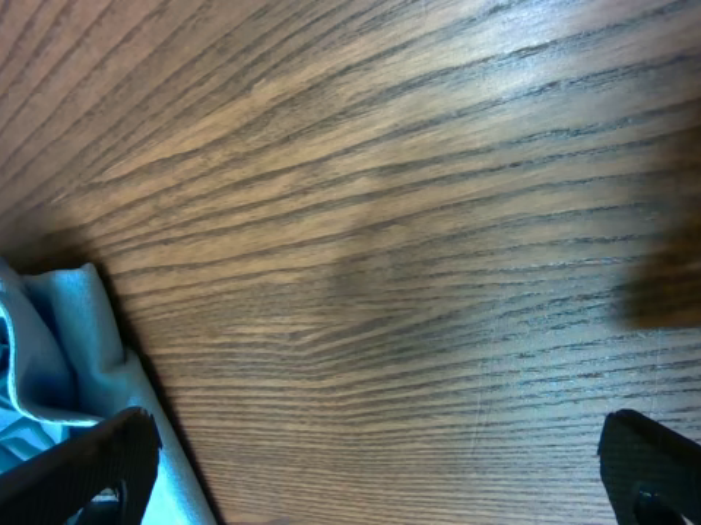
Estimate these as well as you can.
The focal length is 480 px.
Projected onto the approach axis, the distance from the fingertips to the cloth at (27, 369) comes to 3 in.
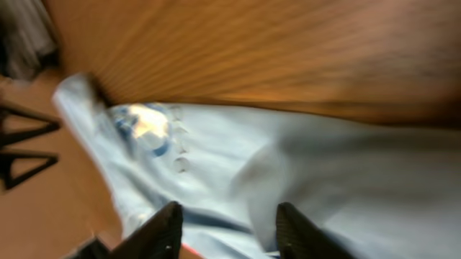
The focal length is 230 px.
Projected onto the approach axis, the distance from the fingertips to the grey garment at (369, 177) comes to 1 in.
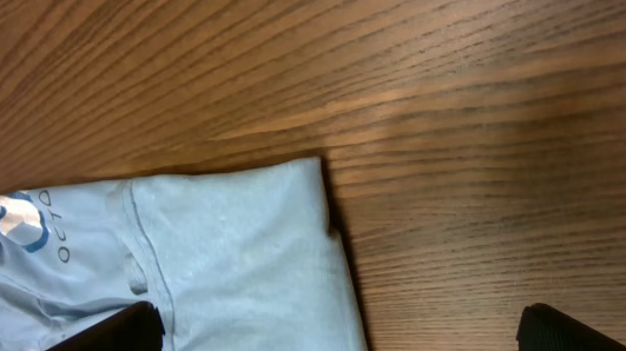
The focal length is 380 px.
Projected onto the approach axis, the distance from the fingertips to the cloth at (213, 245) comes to 5 in.
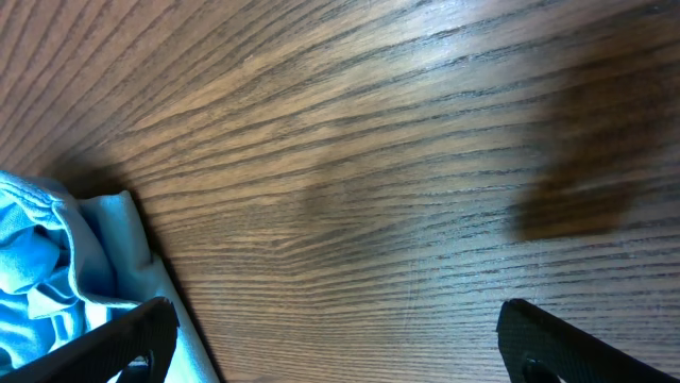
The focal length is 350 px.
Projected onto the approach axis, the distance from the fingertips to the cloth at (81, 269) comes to 3 in.
